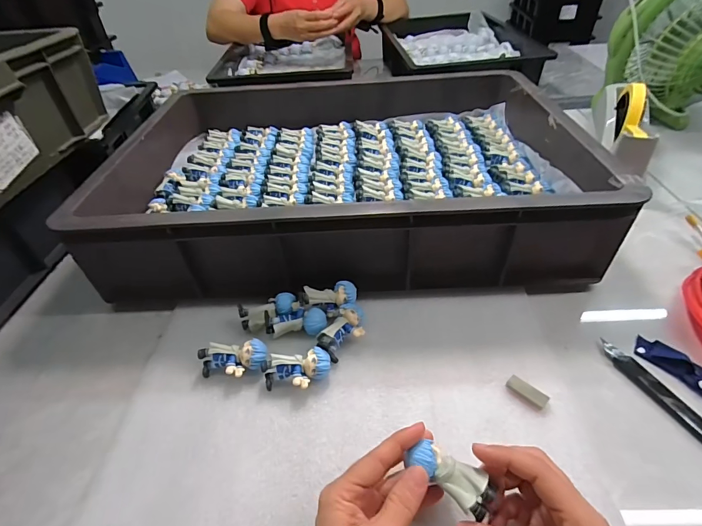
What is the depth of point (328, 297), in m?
0.399
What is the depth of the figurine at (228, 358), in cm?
37.0
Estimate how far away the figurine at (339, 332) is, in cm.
39.0
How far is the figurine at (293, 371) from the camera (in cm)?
35.7
